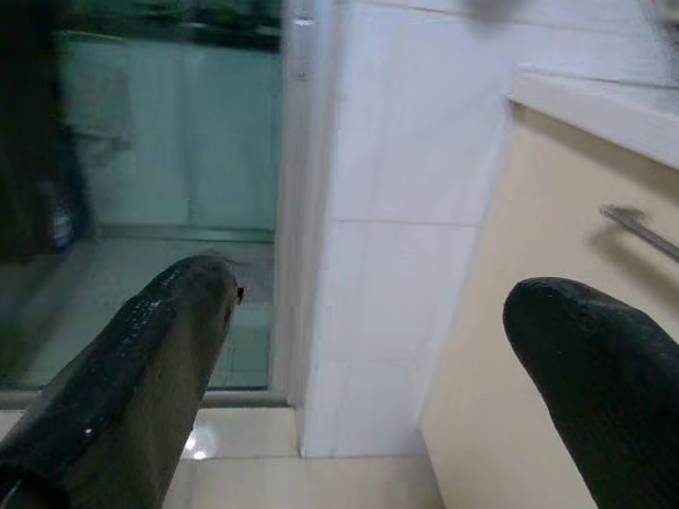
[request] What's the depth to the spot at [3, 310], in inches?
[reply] Roughly 39.7 in.
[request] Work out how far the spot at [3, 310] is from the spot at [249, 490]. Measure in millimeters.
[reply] Roughly 691 mm.
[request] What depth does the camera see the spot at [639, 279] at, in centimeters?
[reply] Roughly 38.6 cm.
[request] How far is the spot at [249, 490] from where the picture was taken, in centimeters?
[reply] Roughly 85.0 cm.
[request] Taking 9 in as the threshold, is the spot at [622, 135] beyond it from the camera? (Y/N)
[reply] Y.
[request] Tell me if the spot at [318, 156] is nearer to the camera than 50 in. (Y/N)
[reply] Y.
